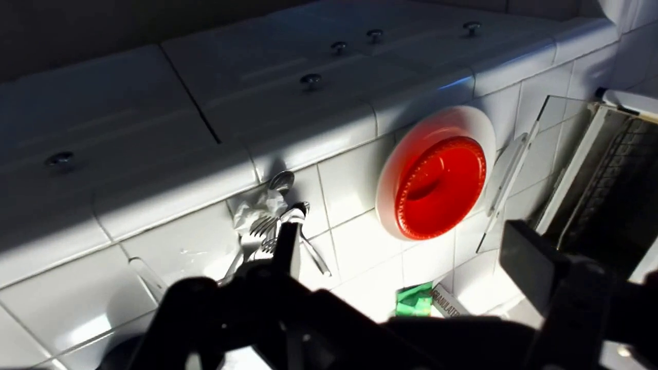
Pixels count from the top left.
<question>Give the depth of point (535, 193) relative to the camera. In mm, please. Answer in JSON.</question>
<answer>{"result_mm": 702}</answer>
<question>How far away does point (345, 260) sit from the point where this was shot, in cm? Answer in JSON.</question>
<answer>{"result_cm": 54.6}</answer>
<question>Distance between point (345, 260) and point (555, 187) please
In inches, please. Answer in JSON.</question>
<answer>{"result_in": 16.6}</answer>
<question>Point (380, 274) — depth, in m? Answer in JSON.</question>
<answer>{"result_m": 0.601}</answer>
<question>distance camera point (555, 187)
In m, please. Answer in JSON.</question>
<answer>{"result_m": 0.681}</answer>
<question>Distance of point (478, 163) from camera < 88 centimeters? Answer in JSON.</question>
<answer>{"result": true}</answer>
